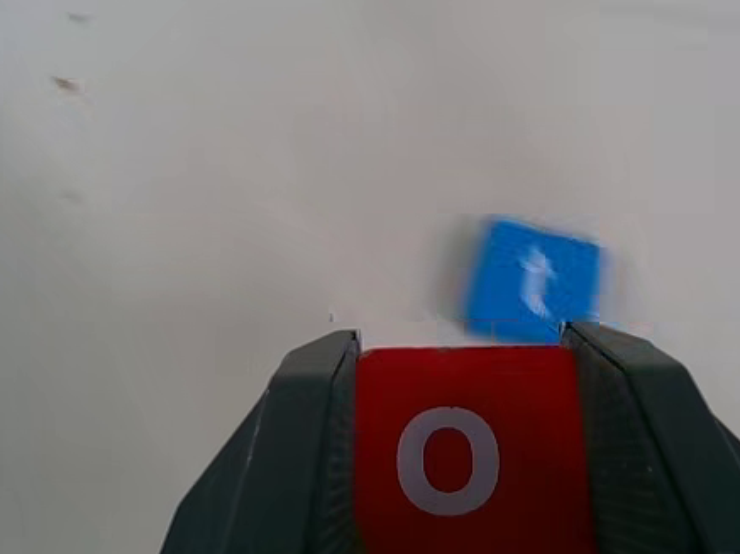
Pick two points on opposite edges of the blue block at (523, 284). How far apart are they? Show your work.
Real size ~ 3.5 cm
Endpoints: (476, 272), (595, 304)
Apparent size = sqrt((595 - 476)**2 + (304 - 272)**2) = 123 px
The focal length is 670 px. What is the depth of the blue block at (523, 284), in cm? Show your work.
Depth = focal length * real size / apparent size = 670 * 3.5 / 123 = 19.1 cm
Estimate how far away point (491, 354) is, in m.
0.095
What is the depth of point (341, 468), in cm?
7.7
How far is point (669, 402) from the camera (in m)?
0.073
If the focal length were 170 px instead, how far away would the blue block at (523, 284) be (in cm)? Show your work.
Depth = focal length * real size / apparent size = 170 * 3.5 / 123 = 4.8 cm
